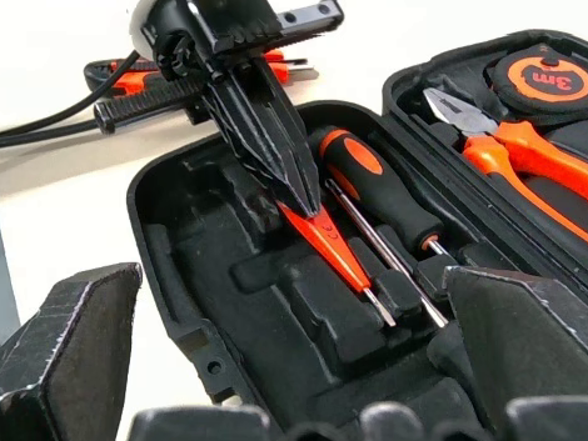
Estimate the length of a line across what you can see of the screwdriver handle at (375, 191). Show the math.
True size ≈ 2.1 cm
Opposite edges: (363, 204), (394, 173)
Size in the image = sqrt((394 - 363)^2 + (204 - 173)^2) = 44 px
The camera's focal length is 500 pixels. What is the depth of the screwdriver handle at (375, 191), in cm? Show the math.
Depth = focal length * true size / size in the image = 500 * 2.1 / 44 = 23.9 cm
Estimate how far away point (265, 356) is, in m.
0.205
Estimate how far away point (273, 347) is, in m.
0.207
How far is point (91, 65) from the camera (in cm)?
33.1
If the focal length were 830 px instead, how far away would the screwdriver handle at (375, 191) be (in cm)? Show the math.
Depth = focal length * true size / size in the image = 830 * 2.1 / 44 = 39.6 cm
